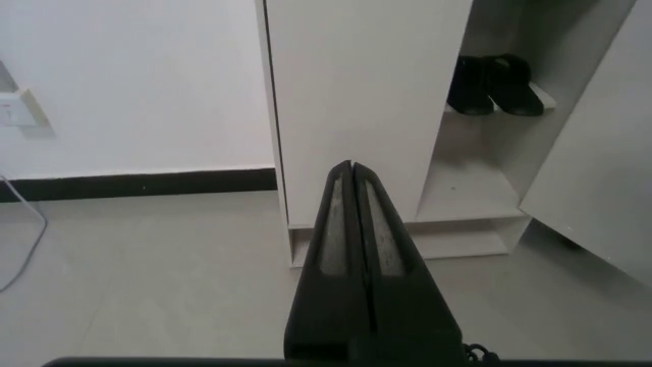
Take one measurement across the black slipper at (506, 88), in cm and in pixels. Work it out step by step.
Real span ≈ 7.3 cm
Edge pixels: (489, 95), (529, 80)
Span in pixels = √((529 − 489)² + (95 − 80)²) = 43 px
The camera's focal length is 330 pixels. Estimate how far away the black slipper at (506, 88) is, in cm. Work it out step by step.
Distance = focal length × real span / span in pixels = 330 × 7.3 / 43 = 56.0 cm
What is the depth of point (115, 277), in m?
0.668
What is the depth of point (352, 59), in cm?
39.3
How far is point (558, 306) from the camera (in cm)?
63.0
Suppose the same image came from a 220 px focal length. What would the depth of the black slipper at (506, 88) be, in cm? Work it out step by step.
Distance = focal length × real span / span in pixels = 220 × 7.3 / 43 = 37.3 cm
